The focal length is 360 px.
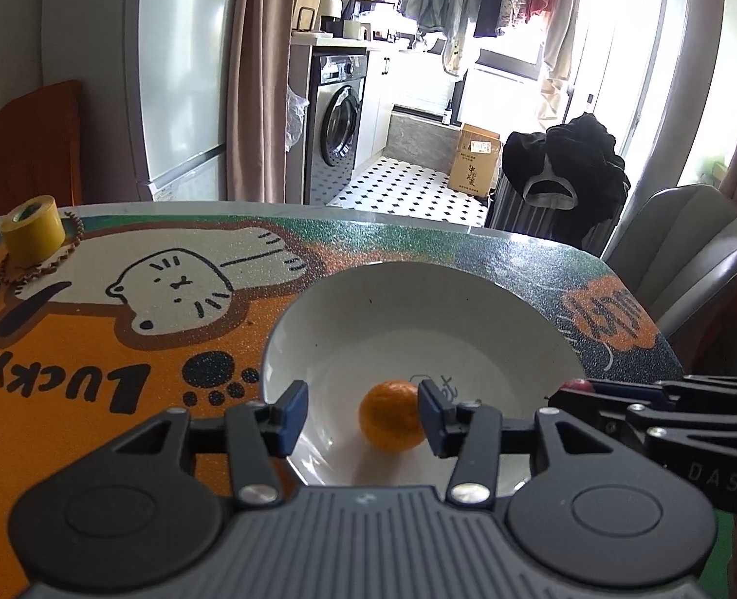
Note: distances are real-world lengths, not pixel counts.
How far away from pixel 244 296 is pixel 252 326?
34 millimetres

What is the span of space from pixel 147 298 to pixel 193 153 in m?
0.787

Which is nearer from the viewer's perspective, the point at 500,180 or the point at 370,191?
the point at 500,180

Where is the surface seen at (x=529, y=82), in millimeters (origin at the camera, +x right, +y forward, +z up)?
(1094, 1949, 1466)

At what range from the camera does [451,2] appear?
135.1cm

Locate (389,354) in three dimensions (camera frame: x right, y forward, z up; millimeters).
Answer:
(14, 245, -37)

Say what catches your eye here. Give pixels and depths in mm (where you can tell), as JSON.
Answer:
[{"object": "red fruit", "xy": [576, 385]}, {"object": "small orange", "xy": [391, 415], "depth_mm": 167}, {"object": "grey chair", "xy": [681, 249]}, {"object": "white bowl", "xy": [417, 289], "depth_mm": 271}, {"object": "yellow tape roll", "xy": [32, 233]}]

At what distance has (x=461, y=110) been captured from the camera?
2.326m

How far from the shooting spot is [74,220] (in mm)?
329

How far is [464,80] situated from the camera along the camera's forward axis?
220.0 cm

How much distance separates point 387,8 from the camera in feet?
6.327

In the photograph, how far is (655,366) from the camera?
28.0 centimetres

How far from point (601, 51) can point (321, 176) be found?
1.753 meters

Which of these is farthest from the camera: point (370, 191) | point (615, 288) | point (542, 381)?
point (370, 191)

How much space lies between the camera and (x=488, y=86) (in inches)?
84.72

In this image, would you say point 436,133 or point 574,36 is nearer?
point 574,36

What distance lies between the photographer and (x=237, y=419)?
9.0cm

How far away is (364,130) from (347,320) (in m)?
2.096
